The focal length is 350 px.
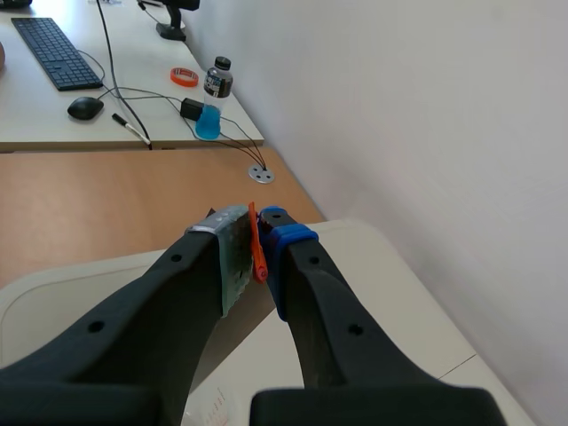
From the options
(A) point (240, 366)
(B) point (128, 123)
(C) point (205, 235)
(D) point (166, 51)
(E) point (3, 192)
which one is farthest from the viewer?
(D) point (166, 51)

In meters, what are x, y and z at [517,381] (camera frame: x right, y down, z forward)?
(0.386, 0.288, 0.578)

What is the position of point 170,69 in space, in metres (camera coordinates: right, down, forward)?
(-0.405, -0.483, 1.179)

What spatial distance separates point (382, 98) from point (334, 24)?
233 mm

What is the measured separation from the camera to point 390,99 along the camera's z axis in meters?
0.708

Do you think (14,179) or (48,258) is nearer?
(48,258)

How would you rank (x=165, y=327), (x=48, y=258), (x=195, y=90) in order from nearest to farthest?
(x=165, y=327)
(x=48, y=258)
(x=195, y=90)

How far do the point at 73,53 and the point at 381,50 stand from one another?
0.898 m

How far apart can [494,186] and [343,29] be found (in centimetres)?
47.9

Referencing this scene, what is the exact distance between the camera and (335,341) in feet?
0.206

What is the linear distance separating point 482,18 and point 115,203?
0.760 meters

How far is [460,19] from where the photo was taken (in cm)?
57.3

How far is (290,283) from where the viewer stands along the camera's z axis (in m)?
0.097

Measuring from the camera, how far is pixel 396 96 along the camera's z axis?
0.697 metres

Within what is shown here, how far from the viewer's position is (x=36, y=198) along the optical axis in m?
0.675

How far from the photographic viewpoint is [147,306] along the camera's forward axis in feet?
0.234

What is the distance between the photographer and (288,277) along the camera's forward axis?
9.9 centimetres

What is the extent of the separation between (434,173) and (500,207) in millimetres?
133

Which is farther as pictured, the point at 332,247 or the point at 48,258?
the point at 48,258

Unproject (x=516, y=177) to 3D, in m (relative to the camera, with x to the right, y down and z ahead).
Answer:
(0.357, -0.053, 0.539)

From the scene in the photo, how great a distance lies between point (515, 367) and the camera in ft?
1.898

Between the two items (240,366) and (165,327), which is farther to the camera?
(240,366)

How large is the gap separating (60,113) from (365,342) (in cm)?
100.7
